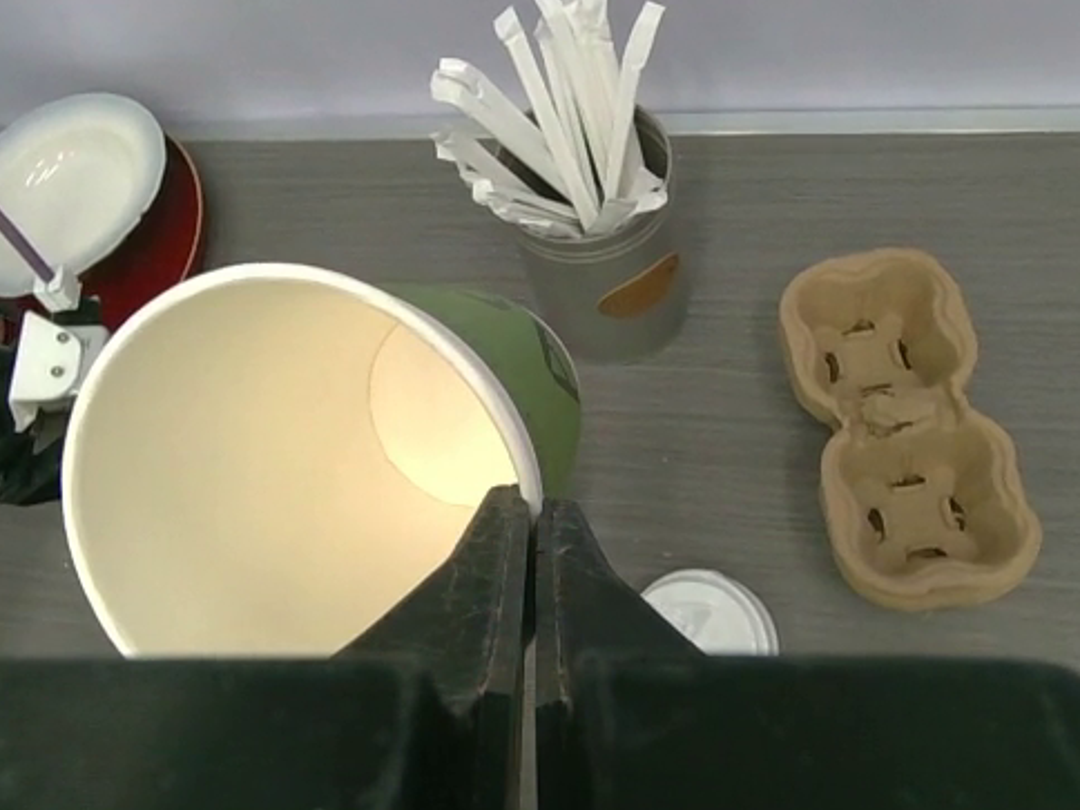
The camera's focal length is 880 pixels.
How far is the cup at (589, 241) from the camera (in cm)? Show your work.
Physical span ~ 9.1 cm
Endpoints: (521, 252), (675, 228)
Span in the image = sqrt((675 - 521)**2 + (252 - 228)**2) = 156 px
Distance from the camera = focal length * physical span / span in the image = 880 * 9.1 / 156 = 51.3 cm
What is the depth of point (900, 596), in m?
0.462
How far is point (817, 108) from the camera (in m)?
0.670
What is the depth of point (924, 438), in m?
0.493
